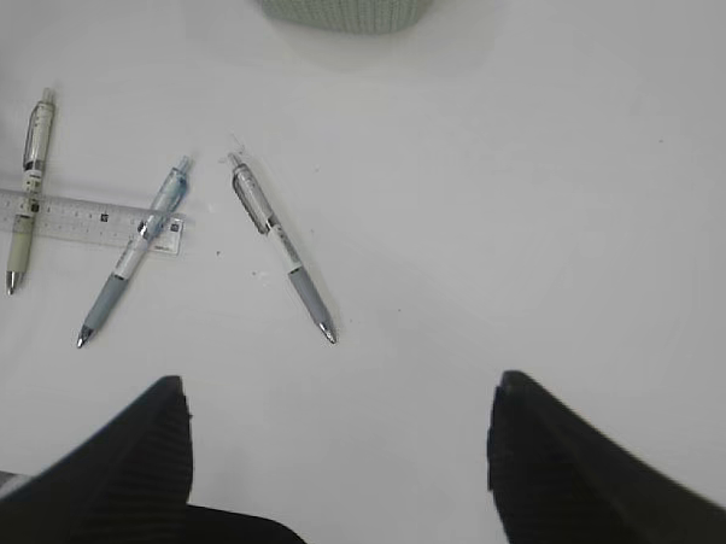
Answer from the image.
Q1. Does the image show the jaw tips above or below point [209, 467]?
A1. above

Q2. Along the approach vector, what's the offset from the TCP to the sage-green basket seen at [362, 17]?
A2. 32 centimetres

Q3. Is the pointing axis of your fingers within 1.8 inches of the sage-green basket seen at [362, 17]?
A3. no

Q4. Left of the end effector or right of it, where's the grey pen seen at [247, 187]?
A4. left

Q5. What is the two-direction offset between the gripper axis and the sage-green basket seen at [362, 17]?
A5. 2 centimetres to the right, 6 centimetres up

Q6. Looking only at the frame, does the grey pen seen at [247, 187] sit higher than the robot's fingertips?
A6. yes

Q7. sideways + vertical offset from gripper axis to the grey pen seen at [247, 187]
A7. 6 centimetres to the left, 5 centimetres down

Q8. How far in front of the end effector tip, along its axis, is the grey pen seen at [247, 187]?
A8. 30 centimetres

